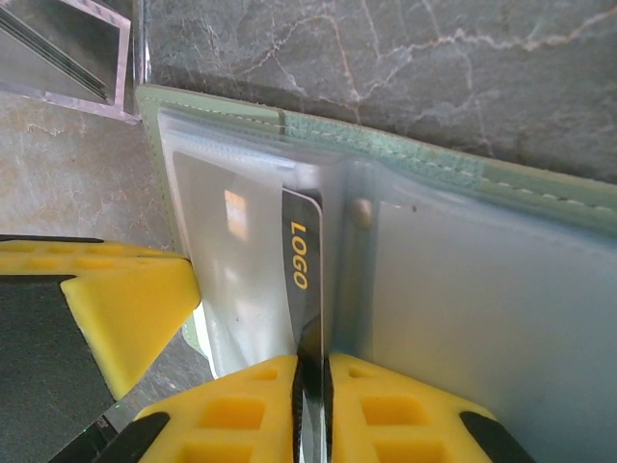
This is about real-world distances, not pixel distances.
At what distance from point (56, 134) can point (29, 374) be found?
0.507 ft

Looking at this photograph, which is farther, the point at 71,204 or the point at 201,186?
the point at 71,204

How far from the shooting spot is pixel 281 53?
0.081 metres

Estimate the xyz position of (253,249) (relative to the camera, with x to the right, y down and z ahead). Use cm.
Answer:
(-1.4, 0.5, 8.9)

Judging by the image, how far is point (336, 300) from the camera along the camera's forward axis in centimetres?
8.1

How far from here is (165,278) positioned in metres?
0.111

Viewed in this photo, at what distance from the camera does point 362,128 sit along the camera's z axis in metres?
0.070

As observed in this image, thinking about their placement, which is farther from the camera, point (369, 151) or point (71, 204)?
point (71, 204)

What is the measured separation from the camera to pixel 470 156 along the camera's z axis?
0.059 metres

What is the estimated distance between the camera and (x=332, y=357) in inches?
3.37

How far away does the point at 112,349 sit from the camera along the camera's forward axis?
3.76 inches

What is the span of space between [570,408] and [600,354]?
11 mm

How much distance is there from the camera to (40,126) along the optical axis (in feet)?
0.693

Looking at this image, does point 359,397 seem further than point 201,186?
No

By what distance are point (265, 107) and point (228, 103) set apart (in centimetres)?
1.3

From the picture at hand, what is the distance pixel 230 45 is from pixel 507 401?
0.094m

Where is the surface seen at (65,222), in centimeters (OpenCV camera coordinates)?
(-16.0, -0.4, 24.2)

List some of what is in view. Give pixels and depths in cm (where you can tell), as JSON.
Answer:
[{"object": "dark card", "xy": [301, 260], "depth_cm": 7.8}, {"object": "clear sleeve", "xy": [231, 260]}]
